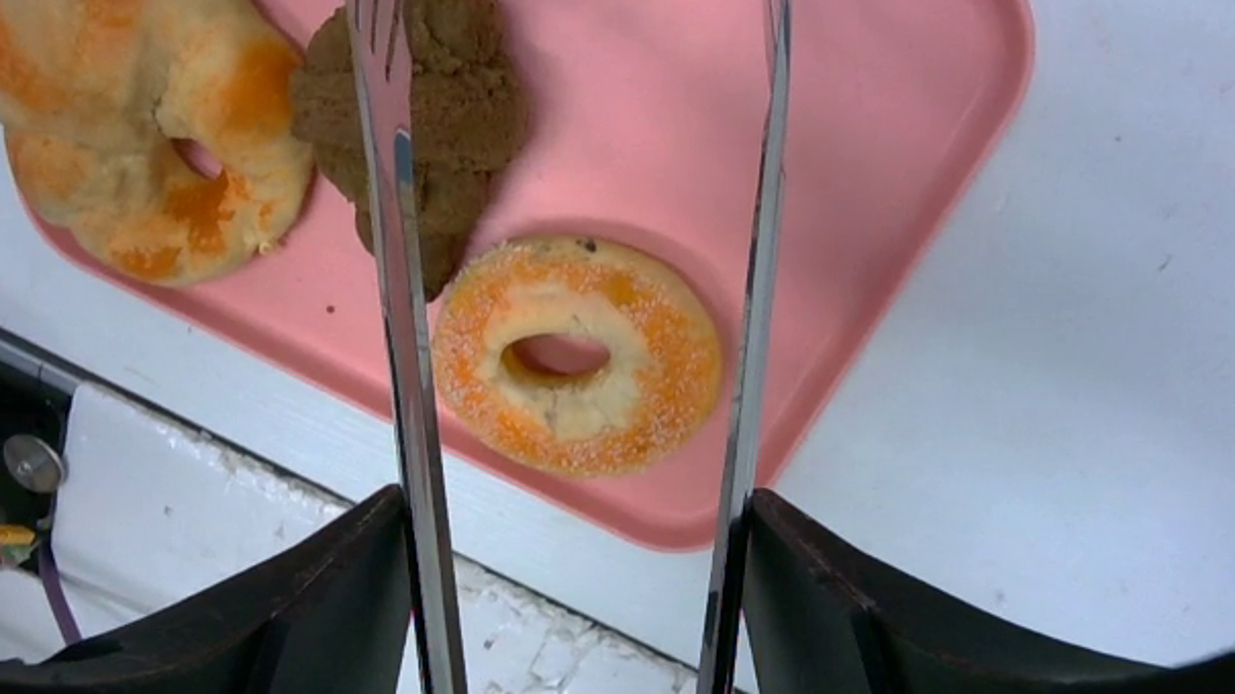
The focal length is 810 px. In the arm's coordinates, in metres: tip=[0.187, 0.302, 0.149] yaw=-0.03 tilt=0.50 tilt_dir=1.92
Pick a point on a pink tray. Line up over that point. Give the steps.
Pink tray: at (633, 3)
Spot straight below the gripper: (650, 317)
Error right in the image ≈ -0.011 m
Error up in the image ≈ 0.091 m
Image right, in the arm's axes = (cos(yaw), sin(yaw)) = (cos(-0.03), sin(-0.03)) = (1.000, -0.030)
Image up, in the arm's axes = (-sin(yaw), cos(yaw)) = (0.030, 1.000)
Move = error right × image right + error up × image up = -0.011 × (1.000, -0.030) + 0.091 × (0.030, 1.000) = (-0.008, 0.091) m
New position = tip + move = (0.187, 0.302) + (-0.008, 0.091) = (0.179, 0.393) m
Length of the move = √((-0.008)² + 0.091²) = 0.091 m
Lined up to begin with (within 0.02 m)? 0.091 ≥ 0.02, so no
